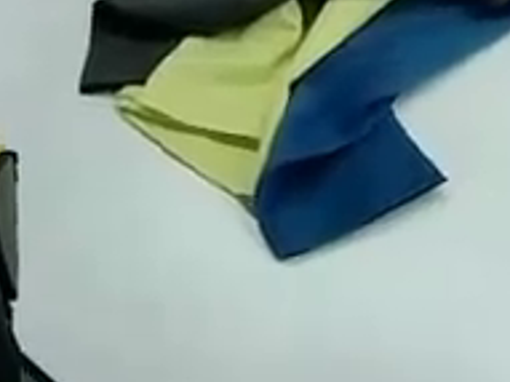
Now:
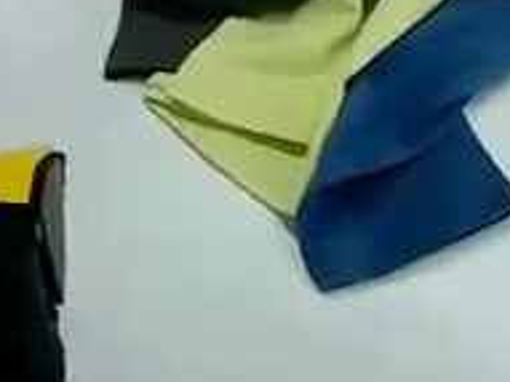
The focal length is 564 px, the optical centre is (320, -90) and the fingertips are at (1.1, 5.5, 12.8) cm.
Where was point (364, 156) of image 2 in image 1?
[307, 146]
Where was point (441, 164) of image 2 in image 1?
[373, 150]
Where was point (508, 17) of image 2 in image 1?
[428, 29]
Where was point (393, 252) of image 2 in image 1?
[337, 224]
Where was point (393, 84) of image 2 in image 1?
[330, 86]
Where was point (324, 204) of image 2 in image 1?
[275, 187]
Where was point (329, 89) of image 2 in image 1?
[276, 93]
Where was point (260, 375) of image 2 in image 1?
[229, 334]
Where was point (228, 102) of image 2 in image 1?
[190, 107]
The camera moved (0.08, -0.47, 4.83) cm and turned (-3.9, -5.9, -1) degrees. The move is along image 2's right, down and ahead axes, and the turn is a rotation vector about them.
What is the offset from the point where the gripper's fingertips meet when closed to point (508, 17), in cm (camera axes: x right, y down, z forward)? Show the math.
Match in image 1: (428, 29)
Lens distortion: too large to triangulate
Depth by eye ≈ 27.0 cm
Right of the camera ≈ 9.5 cm
Down from the camera ≈ 5.4 cm
From the fingertips = (right, down, depth) - fingertips = (9.5, 5.4, 27.0) - (1.1, 5.5, 12.8) = (8.4, -0.1, 14.2) cm
Between the fingers? no
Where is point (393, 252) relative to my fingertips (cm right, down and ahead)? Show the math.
Match in image 1: (337, 224)
Lens distortion: too large to triangulate
Depth by eye ≈ 19.0 cm
Right of the camera ≈ 2.9 cm
Down from the camera ≈ 13.3 cm
From the fingertips = (right, down, depth) - fingertips = (2.9, 13.3, 19.0) - (1.1, 5.5, 12.8) = (1.8, 7.8, 6.2) cm
Between the fingers? no
